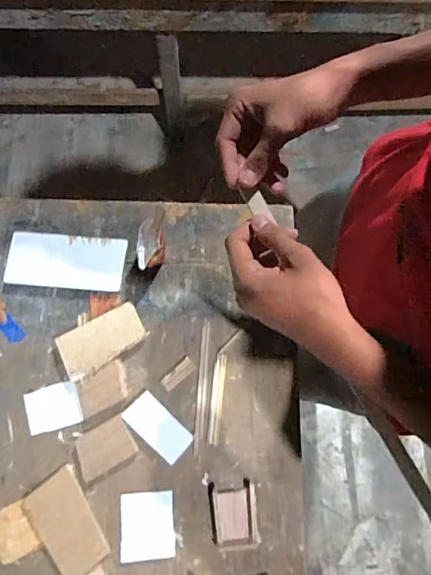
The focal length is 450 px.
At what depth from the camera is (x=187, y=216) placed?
66.8 cm

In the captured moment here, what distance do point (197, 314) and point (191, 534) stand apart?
0.893 ft

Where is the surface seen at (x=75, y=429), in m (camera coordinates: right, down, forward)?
(-0.187, 0.177, 0.634)

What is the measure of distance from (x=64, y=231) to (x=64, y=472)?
32.1 cm

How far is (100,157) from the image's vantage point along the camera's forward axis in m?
1.578

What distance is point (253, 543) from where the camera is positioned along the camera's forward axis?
622 mm

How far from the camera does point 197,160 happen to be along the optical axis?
1.441 meters

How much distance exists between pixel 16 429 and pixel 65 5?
809mm

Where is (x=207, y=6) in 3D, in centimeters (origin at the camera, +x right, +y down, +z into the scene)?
(-1.8, -60.6, 85.5)

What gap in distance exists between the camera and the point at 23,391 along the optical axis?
0.640 m

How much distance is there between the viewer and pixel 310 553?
1377 millimetres

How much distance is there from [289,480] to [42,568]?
32.7 centimetres

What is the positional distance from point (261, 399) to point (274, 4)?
780 millimetres

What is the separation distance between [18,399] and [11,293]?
14.4 cm

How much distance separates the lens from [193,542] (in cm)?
63.8

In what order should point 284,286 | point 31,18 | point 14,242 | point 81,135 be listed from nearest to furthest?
point 284,286 → point 14,242 → point 31,18 → point 81,135

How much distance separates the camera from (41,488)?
0.634 metres

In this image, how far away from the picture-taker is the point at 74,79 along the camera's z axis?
4.992ft

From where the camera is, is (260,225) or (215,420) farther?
(215,420)

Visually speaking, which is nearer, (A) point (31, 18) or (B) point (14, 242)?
(B) point (14, 242)

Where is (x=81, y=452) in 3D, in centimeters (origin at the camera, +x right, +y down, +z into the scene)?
(-17.7, 20.3, 63.2)

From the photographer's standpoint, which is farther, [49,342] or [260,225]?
[49,342]

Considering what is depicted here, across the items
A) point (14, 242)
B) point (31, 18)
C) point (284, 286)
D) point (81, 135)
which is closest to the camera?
point (284, 286)
